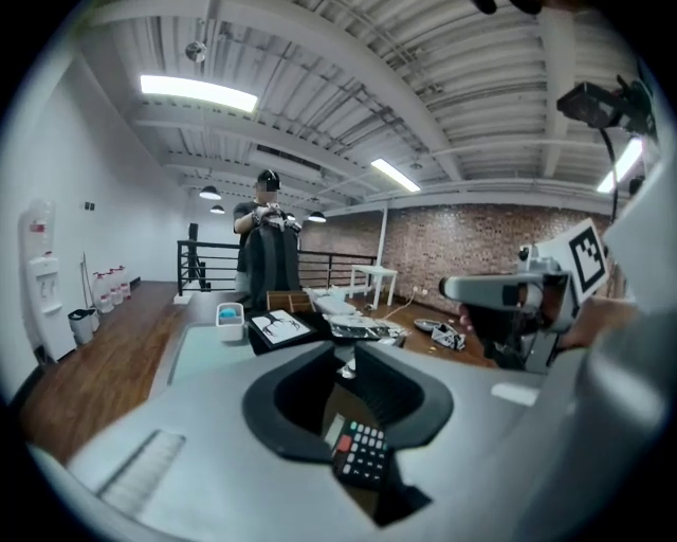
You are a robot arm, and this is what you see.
The z-distance from the camera to the person at (243, 223) is 0.86 m.
For point (396, 263) versus point (473, 250), closer to the camera is point (473, 250).
The distance from the camera to point (459, 265) comes out to 2.88 m.
Point (288, 271) has a depth from the camera of 0.83 m.
From the person at (243, 223) to point (473, 250) it is 3.73 m.
